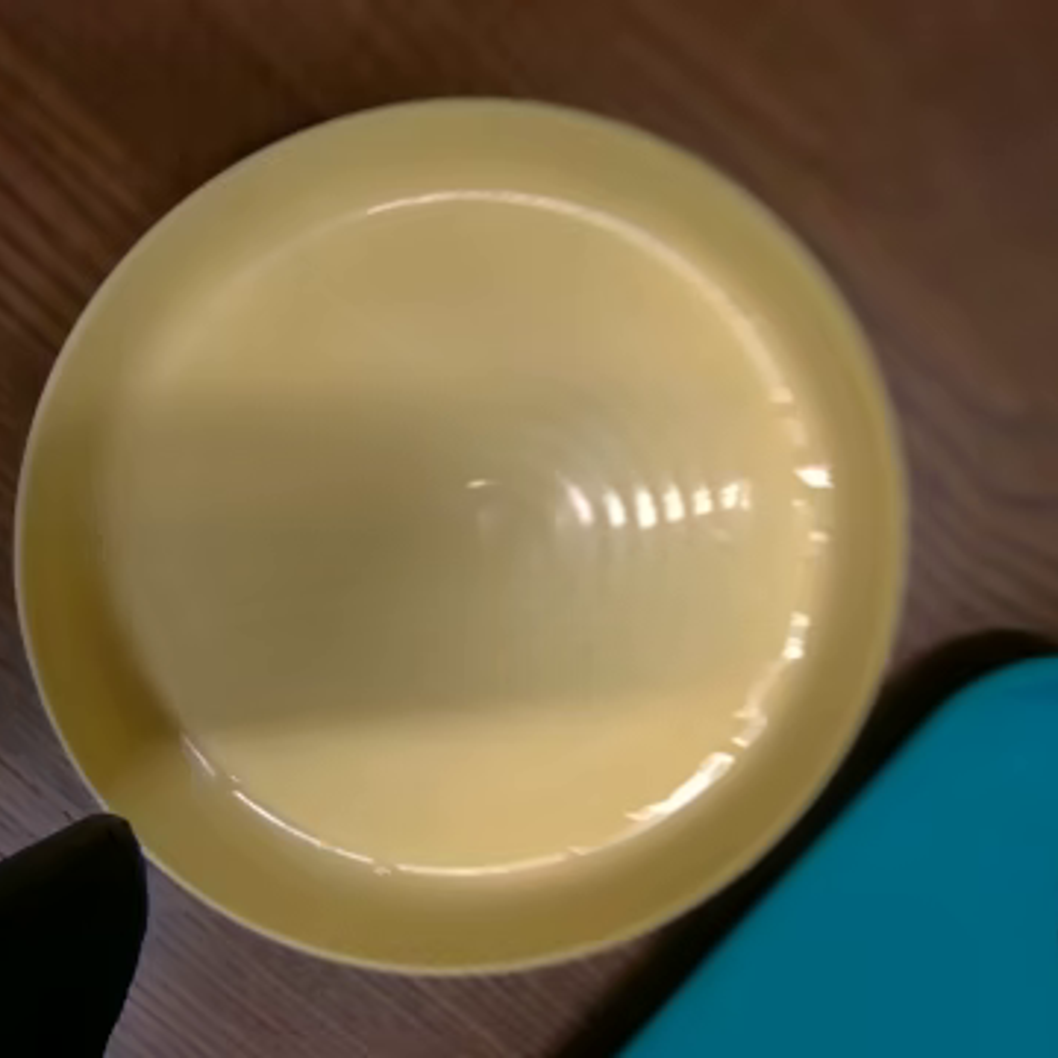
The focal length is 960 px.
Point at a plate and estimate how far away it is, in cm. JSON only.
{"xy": [462, 512], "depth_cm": 22.3}
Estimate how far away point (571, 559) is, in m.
0.230
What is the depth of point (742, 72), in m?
0.226
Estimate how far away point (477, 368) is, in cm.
21.9
